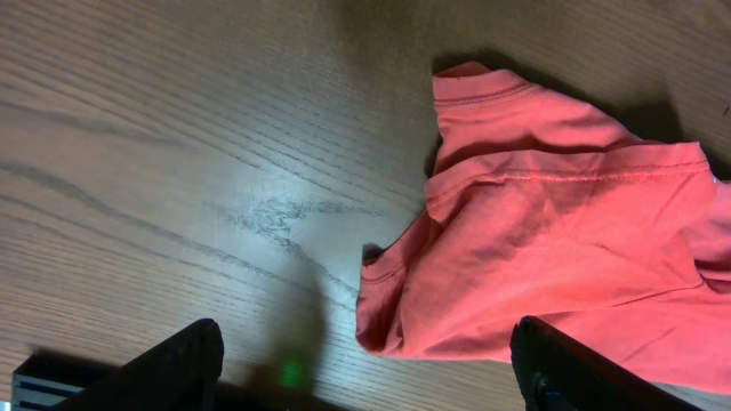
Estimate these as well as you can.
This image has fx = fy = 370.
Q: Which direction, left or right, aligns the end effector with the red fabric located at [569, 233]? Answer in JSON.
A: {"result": "right"}
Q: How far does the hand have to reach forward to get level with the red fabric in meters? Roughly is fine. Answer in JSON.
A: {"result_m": 0.14}
